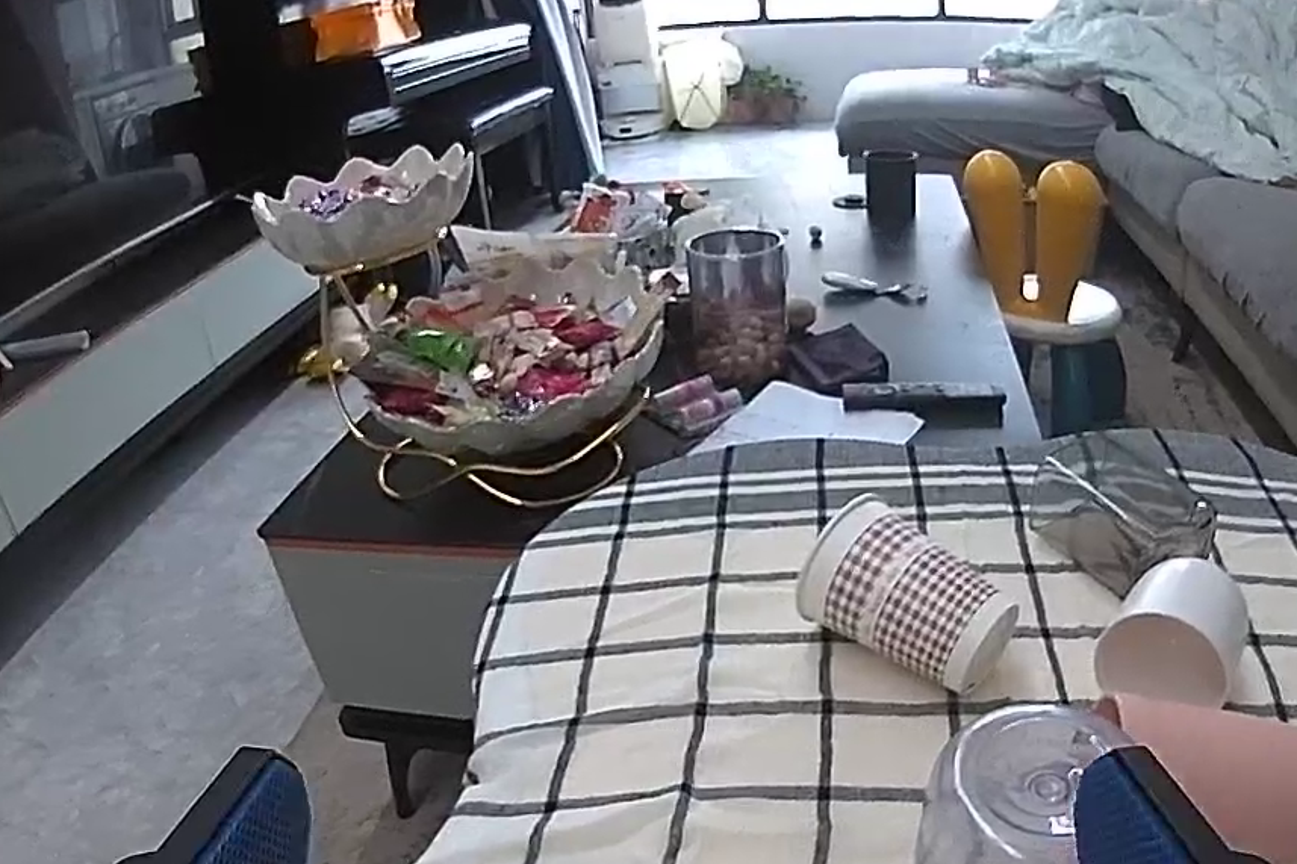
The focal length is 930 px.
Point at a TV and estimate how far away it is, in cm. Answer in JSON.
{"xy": [8, 96], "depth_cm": 140.4}
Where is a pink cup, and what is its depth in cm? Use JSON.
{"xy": [1270, 786], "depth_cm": 29.0}
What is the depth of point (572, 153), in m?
3.296
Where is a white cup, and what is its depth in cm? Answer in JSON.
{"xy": [1176, 642], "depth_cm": 36.7}
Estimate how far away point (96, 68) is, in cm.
165.4
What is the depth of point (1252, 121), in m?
1.764
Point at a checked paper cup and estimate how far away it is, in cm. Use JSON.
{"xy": [883, 587], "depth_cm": 42.7}
